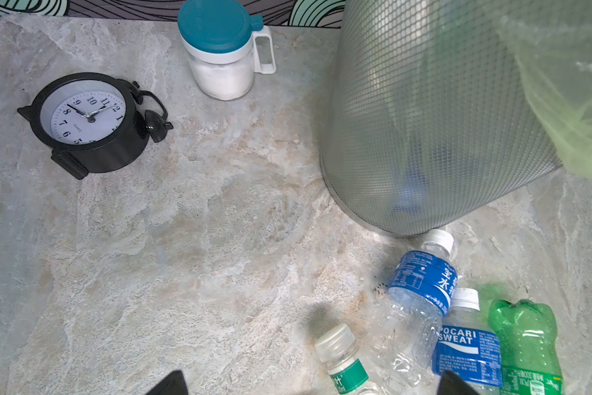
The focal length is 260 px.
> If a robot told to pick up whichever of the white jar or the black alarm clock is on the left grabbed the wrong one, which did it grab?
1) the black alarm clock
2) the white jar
2)
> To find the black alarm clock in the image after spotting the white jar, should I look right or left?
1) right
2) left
2)
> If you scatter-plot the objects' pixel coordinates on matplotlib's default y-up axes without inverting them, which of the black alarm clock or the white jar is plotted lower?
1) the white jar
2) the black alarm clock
1)
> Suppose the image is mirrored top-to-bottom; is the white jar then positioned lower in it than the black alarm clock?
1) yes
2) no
1)
